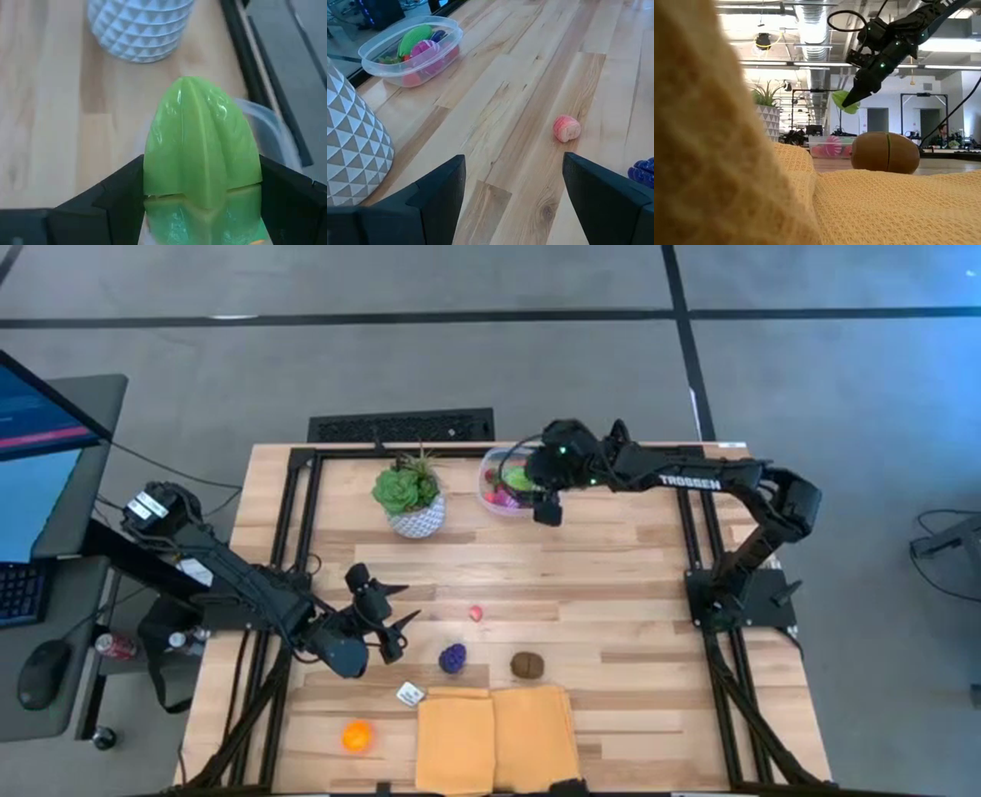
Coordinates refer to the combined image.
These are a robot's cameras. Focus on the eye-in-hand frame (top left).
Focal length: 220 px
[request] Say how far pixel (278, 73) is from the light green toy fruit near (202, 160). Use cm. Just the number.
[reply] 173.9
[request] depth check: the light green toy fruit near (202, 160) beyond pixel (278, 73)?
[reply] No
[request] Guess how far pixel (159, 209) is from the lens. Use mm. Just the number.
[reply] 89
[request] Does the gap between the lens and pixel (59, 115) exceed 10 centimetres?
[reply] Yes
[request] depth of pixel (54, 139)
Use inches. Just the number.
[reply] 9.4
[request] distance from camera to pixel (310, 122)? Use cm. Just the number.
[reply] 142.0
